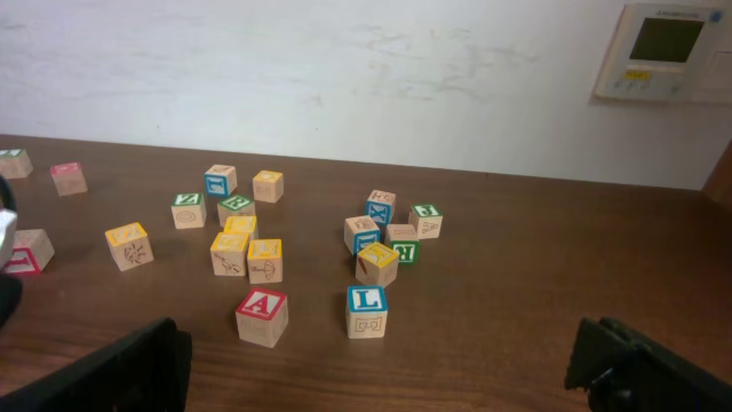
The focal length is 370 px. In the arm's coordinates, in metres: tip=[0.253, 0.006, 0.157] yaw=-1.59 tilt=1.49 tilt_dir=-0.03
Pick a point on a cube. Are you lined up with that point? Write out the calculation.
Cube: at (261, 309)
Going straight down, the gripper lands: below the picture
Error right in the picture ≈ -0.071 m
Error up in the picture ≈ 0.144 m
Picture right, in the arm's axes = (cos(yaw), sin(yaw)) = (cos(-1.59), sin(-1.59)) = (-0.019, -1.000)
Picture up, in the arm's axes = (-sin(yaw), cos(yaw)) = (1.000, -0.019)
Move = error right * picture right + error up * picture up = -0.071 * (-0.019, -1.000) + 0.144 * (1.000, -0.019) = (0.145, 0.068) m
Target = tip + move = (0.253, 0.006) + (0.145, 0.068) = (0.398, 0.074) m
Length of the move = sqrt(0.145^2 + 0.068^2) = 0.160 m
Lined up (within 0.02 m)? 0.160 >= 0.02, so no
